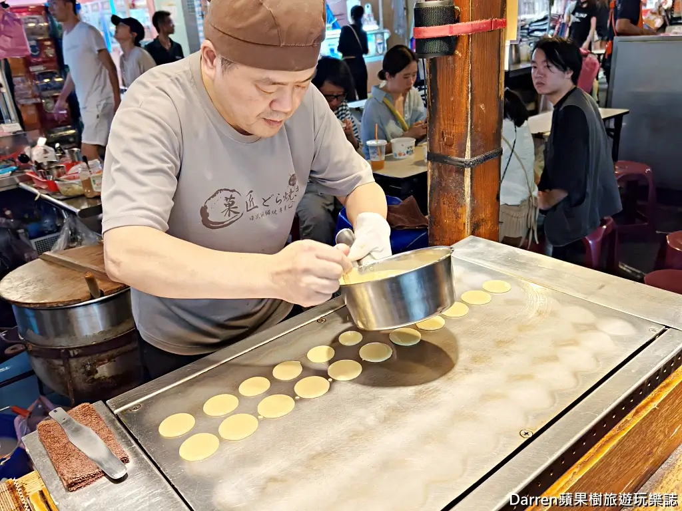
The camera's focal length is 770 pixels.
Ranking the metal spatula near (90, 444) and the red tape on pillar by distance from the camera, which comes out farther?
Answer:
The red tape on pillar.
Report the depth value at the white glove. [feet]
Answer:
6 feet.
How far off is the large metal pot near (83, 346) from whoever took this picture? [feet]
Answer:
9 feet.
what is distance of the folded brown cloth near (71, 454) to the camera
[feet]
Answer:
5 feet.
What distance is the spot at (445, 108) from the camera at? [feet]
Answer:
7 feet.
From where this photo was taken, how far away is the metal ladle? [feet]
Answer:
6 feet.
